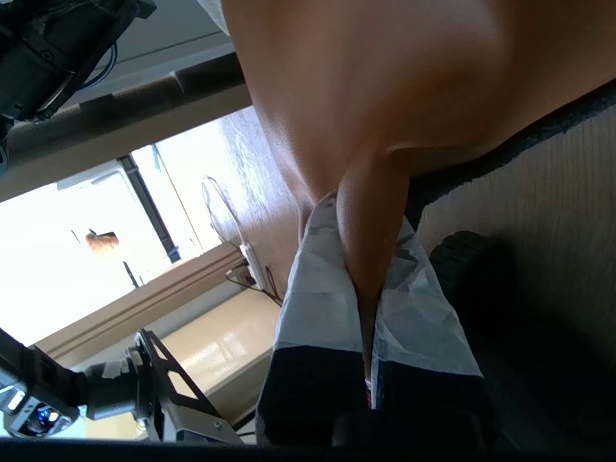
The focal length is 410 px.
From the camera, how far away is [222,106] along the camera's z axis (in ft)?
2.513

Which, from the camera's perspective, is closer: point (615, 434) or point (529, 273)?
point (615, 434)

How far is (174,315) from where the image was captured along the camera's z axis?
1.570m

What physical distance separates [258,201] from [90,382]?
2.775ft

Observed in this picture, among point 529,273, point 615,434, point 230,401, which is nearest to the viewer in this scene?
point 615,434

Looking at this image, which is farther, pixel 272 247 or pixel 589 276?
pixel 272 247

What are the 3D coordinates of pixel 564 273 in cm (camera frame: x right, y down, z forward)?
(31.8, 5.3, 50.3)

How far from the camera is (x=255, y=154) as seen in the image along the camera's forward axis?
1.264 m

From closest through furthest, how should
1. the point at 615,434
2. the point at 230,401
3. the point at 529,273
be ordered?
the point at 615,434 < the point at 529,273 < the point at 230,401

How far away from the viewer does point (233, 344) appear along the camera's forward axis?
4.891ft

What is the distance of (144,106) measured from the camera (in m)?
0.689

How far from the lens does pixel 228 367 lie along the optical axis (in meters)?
1.385

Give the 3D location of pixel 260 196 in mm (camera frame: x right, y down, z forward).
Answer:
(-157, -114, 1385)

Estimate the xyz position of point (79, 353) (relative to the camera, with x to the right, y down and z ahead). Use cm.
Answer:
(-76.1, 40.6, 138.3)

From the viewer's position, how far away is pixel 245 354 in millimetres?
1442

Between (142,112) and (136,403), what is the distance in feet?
1.562

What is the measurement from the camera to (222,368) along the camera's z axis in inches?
54.33

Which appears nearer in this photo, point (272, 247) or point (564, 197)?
point (564, 197)

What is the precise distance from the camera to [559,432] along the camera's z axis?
1.230 feet

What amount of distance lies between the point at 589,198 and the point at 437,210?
243 mm

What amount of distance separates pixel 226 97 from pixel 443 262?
48.0 cm

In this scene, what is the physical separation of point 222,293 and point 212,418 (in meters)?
1.160

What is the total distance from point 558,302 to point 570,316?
0.069ft
